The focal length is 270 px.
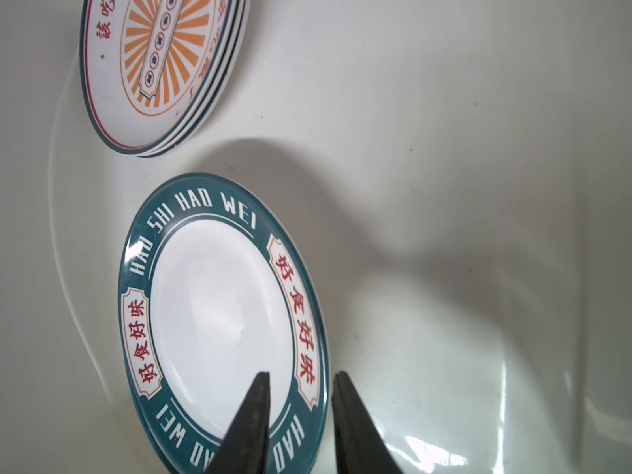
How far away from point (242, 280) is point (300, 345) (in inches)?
1.98

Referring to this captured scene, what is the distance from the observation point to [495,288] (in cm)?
11.5

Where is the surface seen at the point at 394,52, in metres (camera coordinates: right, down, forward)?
(0.036, -0.079, 0.123)

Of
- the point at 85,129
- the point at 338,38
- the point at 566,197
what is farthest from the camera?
the point at 85,129

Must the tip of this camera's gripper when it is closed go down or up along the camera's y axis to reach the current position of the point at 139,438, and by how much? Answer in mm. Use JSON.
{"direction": "down", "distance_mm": 109}

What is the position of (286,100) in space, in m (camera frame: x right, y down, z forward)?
(-0.017, -0.073, 0.150)

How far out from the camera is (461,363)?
0.121 metres

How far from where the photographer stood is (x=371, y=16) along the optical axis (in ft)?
0.414

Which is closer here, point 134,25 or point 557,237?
point 557,237

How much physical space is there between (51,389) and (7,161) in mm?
162

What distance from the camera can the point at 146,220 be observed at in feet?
0.582

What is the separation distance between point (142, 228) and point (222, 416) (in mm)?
131

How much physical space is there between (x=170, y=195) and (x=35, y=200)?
5.17 inches

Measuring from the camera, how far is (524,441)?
11.2 centimetres

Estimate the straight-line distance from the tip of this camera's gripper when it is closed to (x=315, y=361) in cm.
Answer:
3.1

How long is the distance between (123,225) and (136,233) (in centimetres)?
6.9

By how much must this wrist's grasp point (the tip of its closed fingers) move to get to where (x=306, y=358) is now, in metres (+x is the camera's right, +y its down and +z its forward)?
(0.002, 0.006, 0.035)

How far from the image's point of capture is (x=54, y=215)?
0.666ft

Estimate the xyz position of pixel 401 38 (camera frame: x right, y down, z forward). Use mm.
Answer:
(38, -84, 121)

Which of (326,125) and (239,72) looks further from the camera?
(239,72)

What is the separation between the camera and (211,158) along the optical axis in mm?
183

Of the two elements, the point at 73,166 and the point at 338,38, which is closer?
the point at 338,38

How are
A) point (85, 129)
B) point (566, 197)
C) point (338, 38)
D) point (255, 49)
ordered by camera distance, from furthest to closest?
point (85, 129) → point (255, 49) → point (338, 38) → point (566, 197)

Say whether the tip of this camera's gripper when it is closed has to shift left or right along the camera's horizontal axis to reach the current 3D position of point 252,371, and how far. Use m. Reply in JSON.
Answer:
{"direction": "left", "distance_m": 0.031}

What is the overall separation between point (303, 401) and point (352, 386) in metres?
0.058

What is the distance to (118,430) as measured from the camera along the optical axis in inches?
8.34

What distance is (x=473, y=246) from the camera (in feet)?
0.383
